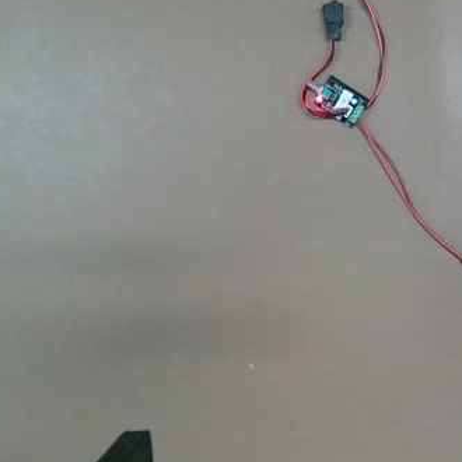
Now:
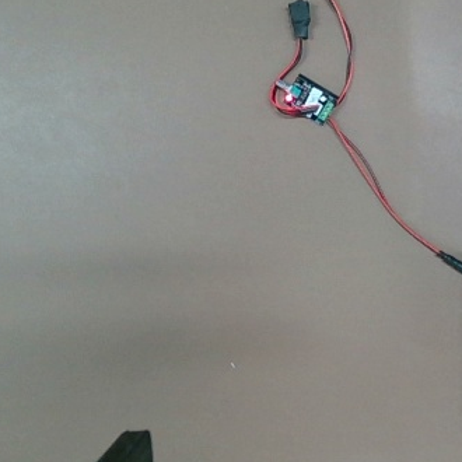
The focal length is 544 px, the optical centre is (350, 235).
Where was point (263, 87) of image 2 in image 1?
[294, 87]
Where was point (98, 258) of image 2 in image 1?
[121, 253]
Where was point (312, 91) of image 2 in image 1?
[343, 93]
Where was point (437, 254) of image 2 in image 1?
out of view
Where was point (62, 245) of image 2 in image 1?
[85, 239]
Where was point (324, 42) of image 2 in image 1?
[356, 44]
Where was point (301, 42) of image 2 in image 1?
[334, 44]
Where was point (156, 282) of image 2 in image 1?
[178, 279]
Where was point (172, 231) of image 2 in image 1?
[196, 229]
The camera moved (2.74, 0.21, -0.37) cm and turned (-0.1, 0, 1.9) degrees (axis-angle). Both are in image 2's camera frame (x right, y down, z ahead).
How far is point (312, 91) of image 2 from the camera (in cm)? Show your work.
Match in image 1: (343, 93)
Lens distortion: small
With the camera's turn undone = (343, 93) rotated by (0.1, 0, -1.9) degrees = (338, 92)
Disparity in x = 338 − 312 = 26 px
Pixels from centre = 338 − 350 = -12 px
Depth = (focal length × move right − pixels from centre × move ahead) ÷ disparity = (544 × 2.74 − (-12) × (-0.37)) ÷ 26 = (1490.56 − 4.44) ÷ 26 = 1486.12 ÷ 26 = 57.2 cm
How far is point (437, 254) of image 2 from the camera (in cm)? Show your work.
Match in image 1: out of view, so can't triangulate
Estimated depth ≈ 60.5 cm
